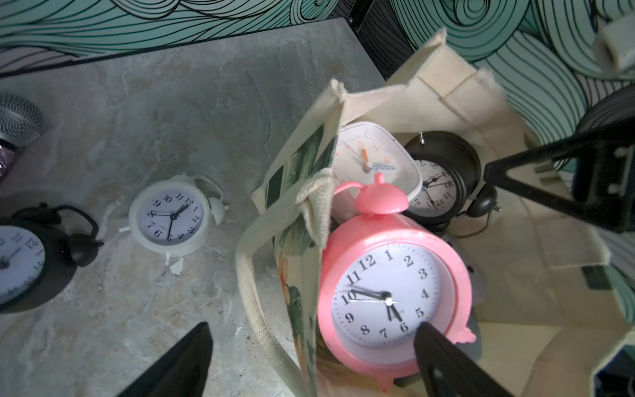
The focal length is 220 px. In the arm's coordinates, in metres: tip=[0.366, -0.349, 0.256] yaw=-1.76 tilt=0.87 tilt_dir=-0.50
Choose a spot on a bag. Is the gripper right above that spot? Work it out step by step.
Bag: at (532, 257)
Spot straight below the gripper: (254, 301)
Error right in the picture ≈ 0.226 m
Error up in the picture ≈ 0.040 m
Picture right, in the arm's axes = (cos(yaw), sin(yaw)) = (cos(-1.76), sin(-1.76)) = (-0.188, -0.982)
Picture up, in the arm's axes = (-sin(yaw), cos(yaw)) = (0.982, -0.188)
Move = error right · picture right + error up · picture up = 0.226 · (-0.188, -0.982) + 0.040 · (0.982, -0.188) = (-0.003, -0.229) m
Goal = tip + move = (0.366, -0.349) + (-0.003, -0.229) = (0.363, -0.578) m
Distance to move = √((-0.003)² + (-0.229)²) = 0.229 m
Lined up (within 0.02 m)? 0.229 ≥ 0.02, so no
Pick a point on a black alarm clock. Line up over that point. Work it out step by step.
Black alarm clock: at (446, 157)
Spot straight below the gripper: (254, 301)
Error right in the picture ≈ 0.151 m
Error up in the picture ≈ 0.127 m
Picture right, in the arm's axes = (cos(yaw), sin(yaw)) = (cos(-1.76), sin(-1.76)) = (-0.188, -0.982)
Picture up, in the arm's axes = (-sin(yaw), cos(yaw)) = (0.982, -0.188)
Move = error right · picture right + error up · picture up = 0.151 · (-0.188, -0.982) + 0.127 · (0.982, -0.188) = (0.096, -0.172) m
Goal = tip + move = (0.366, -0.349) + (0.096, -0.172) = (0.462, -0.521) m
Distance to move = √(0.096² + (-0.172)²) = 0.197 m
Lined up before the move (within 0.02 m)? 0.197 ≥ 0.02, so no
